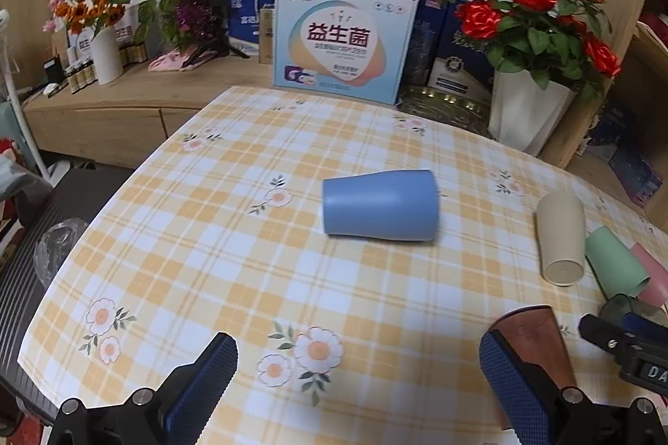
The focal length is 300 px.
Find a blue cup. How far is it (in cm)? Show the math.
Pixel: (381, 206)
Edges: (322, 206), (440, 206)
Size in the image = 440 − 322 = 118 px
True size ≈ 10.6 cm
Depth = focal length × true size ÷ size in the image = 300 × 10.6 ÷ 118 = 26.9 cm
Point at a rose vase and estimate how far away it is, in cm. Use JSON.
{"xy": [525, 113], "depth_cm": 45.5}
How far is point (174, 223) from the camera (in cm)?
28.4
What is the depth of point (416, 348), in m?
0.242
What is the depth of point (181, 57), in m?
0.661
